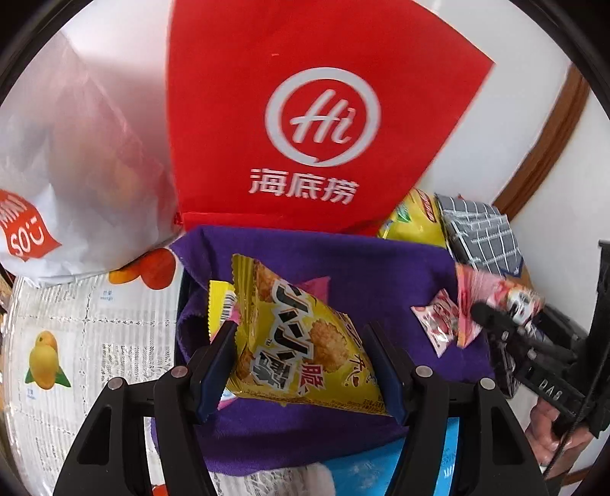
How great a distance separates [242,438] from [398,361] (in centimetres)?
14.8

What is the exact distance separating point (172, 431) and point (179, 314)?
0.428ft

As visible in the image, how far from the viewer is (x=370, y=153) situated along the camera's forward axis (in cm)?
17.2

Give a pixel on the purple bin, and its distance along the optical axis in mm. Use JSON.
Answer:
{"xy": [343, 263], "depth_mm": 263}

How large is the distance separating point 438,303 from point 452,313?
27 millimetres

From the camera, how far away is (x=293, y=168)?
180 millimetres

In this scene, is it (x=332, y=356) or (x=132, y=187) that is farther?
(x=132, y=187)

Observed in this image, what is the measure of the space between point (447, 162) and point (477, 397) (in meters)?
0.42

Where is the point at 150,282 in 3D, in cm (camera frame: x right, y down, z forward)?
(-15.1, 1.7, 20.2)

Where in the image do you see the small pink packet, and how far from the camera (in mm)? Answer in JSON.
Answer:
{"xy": [439, 324], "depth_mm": 234}

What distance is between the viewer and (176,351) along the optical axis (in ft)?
0.47

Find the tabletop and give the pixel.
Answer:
(73,305)

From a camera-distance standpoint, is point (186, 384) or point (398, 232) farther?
point (398, 232)

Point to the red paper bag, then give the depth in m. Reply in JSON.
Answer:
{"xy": [305, 115], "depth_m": 0.140}

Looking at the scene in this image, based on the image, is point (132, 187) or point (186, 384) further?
point (132, 187)

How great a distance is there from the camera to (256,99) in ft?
0.41

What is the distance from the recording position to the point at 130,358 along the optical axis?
15.7 cm

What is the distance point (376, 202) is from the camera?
222mm

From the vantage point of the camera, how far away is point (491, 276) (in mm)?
150

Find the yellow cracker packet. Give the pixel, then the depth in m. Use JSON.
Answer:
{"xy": [301, 343], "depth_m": 0.081}

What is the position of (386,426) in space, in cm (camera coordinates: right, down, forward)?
(7.8, 14.7, 16.7)

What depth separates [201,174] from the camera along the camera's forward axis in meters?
0.17
